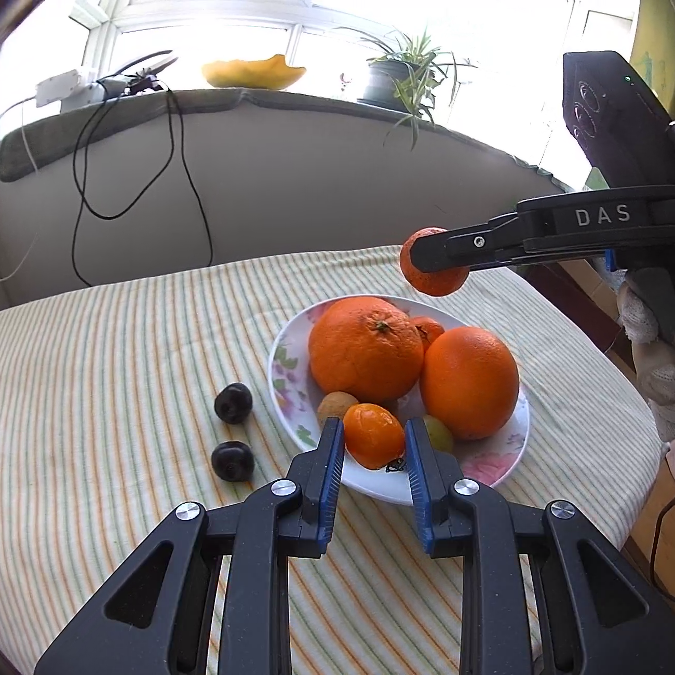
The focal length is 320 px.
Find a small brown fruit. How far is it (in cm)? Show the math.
Location: (336, 404)
Endpoints: (318, 421), (348, 393)
Size in pixels = sqrt((348 - 318)^2 + (421 - 393)^2) = 41 px
Actual size: about 2.2 cm
Depth = focal length * actual size / size in pixels = 320 * 2.2 / 41 = 17.2 cm
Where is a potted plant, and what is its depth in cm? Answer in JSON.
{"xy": [407, 83], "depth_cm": 38.5}
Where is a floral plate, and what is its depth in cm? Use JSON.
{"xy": [288, 363], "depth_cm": 19.3}
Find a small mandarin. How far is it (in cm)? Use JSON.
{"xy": [374, 434], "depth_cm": 11.5}
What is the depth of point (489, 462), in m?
0.171
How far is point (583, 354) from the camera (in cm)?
33.5
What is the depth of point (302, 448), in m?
0.145
